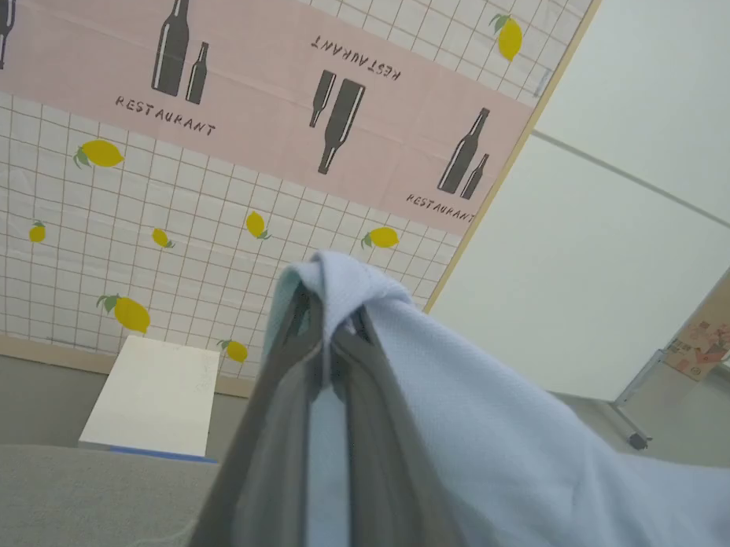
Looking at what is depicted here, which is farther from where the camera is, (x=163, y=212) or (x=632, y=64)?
(x=632, y=64)

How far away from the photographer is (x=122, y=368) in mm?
722

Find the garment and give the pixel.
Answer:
(516, 461)

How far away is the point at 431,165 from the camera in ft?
2.547

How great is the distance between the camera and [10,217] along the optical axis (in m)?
0.618

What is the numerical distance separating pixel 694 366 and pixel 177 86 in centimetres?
308.8

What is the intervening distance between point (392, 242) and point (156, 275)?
0.493m

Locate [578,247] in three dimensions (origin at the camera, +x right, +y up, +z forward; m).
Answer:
(0.615, 0.076, 1.220)

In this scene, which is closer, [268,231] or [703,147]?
[268,231]

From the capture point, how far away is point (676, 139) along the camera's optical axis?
1.114 meters

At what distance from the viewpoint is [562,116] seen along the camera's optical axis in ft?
3.273

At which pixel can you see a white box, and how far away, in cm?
(154, 394), 70.6 cm

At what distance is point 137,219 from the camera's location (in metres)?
0.681

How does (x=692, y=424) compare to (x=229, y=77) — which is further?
(x=692, y=424)

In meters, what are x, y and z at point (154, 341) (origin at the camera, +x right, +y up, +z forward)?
(-0.469, -0.153, 0.819)

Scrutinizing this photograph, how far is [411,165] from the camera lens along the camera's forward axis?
2.512 feet

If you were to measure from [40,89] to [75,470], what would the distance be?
0.573 metres

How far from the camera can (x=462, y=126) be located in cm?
75.5

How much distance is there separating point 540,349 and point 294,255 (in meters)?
0.993
